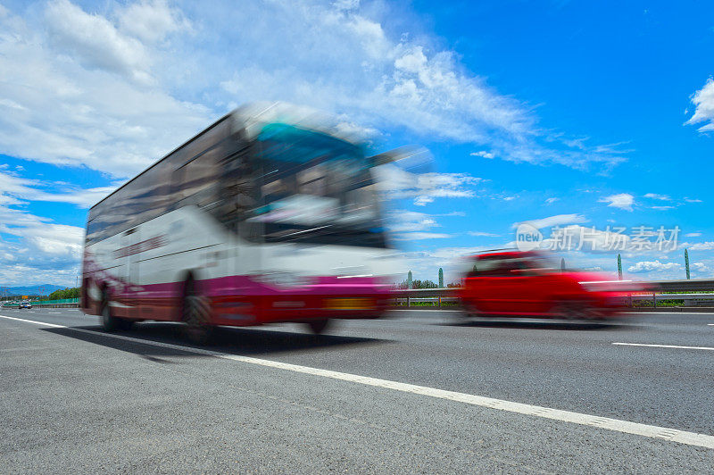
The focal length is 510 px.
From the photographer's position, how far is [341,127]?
7.90 meters

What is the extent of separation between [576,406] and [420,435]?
134 centimetres

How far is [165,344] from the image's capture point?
27.6ft

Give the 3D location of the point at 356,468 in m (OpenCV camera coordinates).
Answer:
(0.00, 1.11, 2.48)

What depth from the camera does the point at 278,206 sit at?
679 centimetres

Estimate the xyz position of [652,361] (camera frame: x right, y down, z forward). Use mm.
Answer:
(3233, 1351, 5613)

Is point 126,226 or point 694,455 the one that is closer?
point 694,455

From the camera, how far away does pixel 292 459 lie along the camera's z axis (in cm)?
262

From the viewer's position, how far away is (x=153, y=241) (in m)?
9.19

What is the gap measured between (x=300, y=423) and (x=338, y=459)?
0.73 m

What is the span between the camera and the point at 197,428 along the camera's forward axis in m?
3.23

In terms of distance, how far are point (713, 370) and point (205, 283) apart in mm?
6138

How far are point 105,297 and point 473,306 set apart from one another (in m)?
8.50

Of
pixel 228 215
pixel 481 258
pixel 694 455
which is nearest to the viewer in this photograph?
pixel 694 455

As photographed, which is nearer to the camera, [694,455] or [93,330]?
[694,455]

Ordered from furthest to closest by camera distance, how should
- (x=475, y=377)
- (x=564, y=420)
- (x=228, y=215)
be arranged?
(x=228, y=215), (x=475, y=377), (x=564, y=420)

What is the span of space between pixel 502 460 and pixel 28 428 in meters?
3.05

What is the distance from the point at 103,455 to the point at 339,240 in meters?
4.76

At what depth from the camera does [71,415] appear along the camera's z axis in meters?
3.71

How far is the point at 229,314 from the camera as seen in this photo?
22.5 ft

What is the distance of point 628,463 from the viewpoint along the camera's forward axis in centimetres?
246

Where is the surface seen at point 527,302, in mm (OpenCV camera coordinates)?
(3457, 1316, 10445)

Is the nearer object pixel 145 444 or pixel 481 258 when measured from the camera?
pixel 145 444
